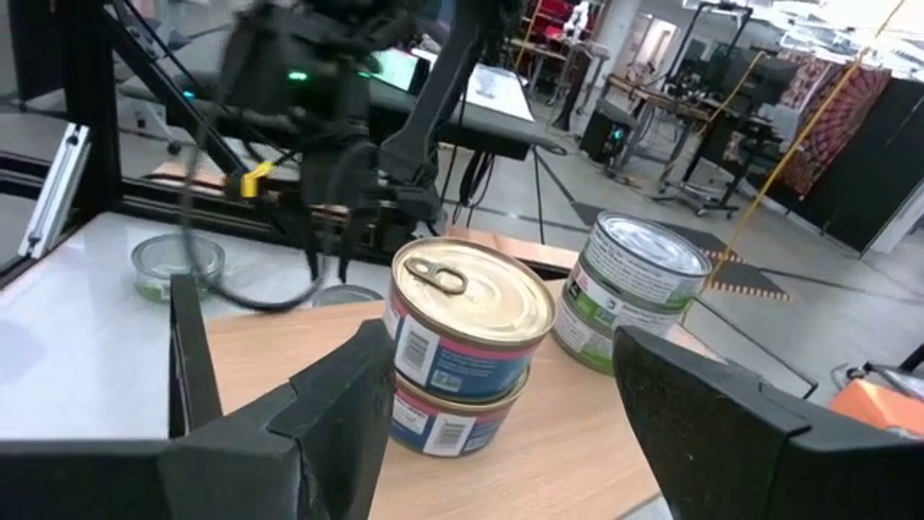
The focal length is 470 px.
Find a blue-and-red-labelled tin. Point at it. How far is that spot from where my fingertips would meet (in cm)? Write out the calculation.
Where the fingertips would meet: pixel (515, 341), depth ≈ 10.9 cm
Blue-and-red-labelled tin: pixel (469, 304), depth ≈ 22.0 cm
Forward = object depth − fingertip depth = 22.0 − 10.9 = 11.1 cm
Right of the fingertips ≈ -1.1 cm
Down from the fingertips ≈ 0.1 cm
Straight-line distance = √(forward² + right² + down²) = √(11.1² + (-1.1)² + 0.1²) = 11.2 cm
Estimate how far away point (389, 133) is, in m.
0.908
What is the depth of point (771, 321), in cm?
294.0
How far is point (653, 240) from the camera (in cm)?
33.7
